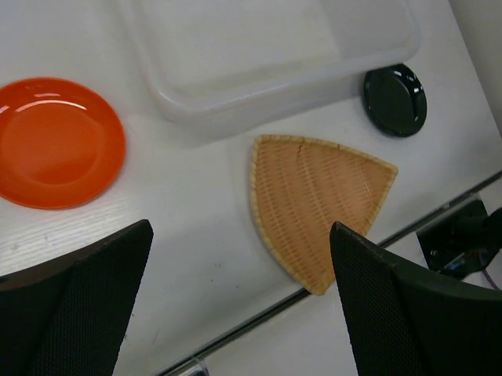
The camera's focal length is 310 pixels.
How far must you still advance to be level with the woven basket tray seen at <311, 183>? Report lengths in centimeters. 22.6 centimetres
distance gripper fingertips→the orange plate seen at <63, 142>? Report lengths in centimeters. 30.2 centimetres
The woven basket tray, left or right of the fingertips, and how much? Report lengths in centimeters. Right 9.5 centimetres
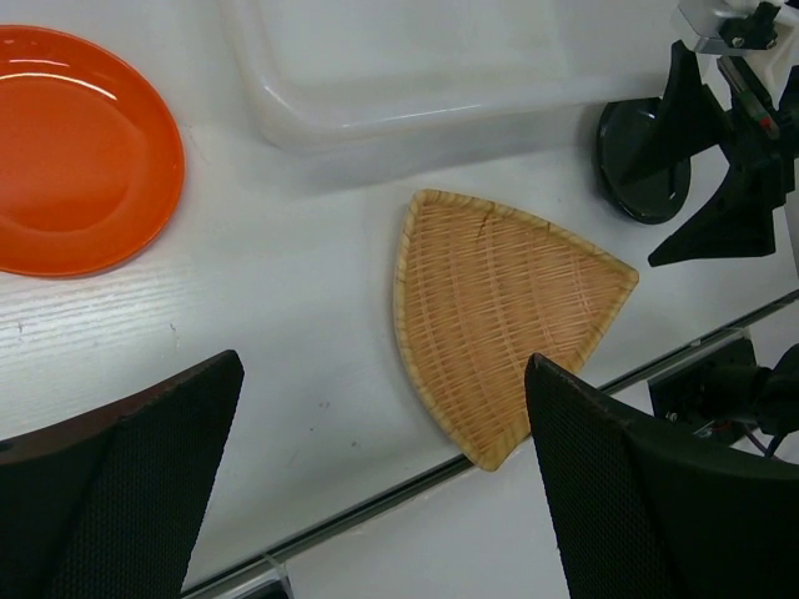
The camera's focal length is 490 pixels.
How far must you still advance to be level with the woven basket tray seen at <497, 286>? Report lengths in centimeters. 21.4 centimetres
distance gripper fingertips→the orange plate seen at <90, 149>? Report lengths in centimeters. 27.6 centimetres
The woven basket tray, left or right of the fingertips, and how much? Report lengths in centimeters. Right 9.3 centimetres
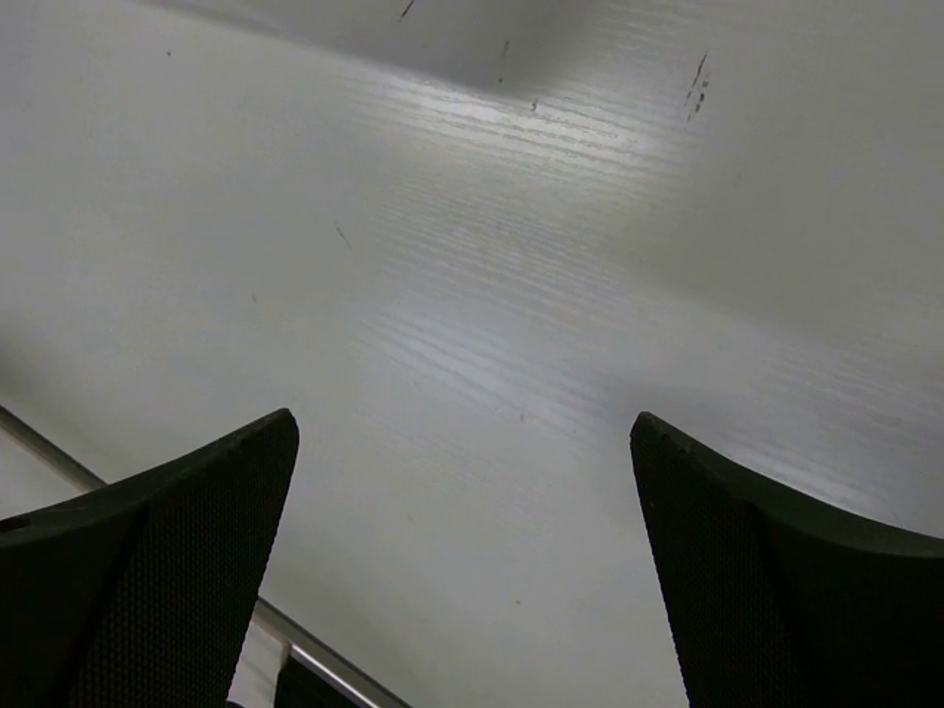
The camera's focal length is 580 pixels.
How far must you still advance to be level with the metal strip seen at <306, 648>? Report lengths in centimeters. 0.7 centimetres
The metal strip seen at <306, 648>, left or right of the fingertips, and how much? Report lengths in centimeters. Left 10.7 centimetres
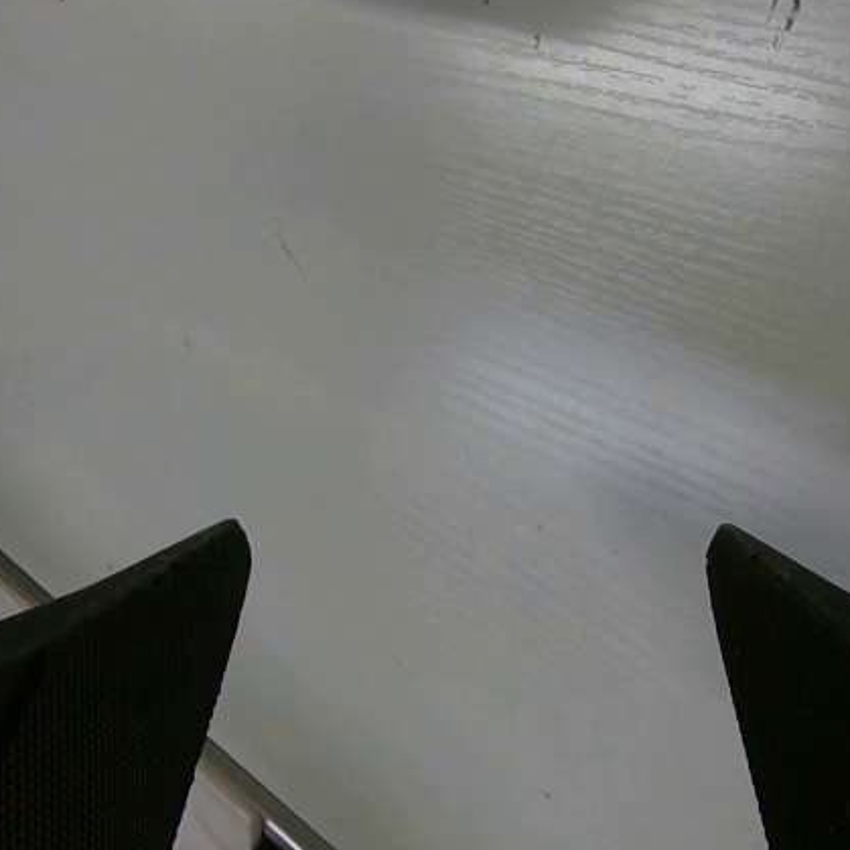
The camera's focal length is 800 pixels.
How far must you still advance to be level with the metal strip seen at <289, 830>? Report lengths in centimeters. 1.2 centimetres
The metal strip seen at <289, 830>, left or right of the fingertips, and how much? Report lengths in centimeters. Left 9.3 centimetres
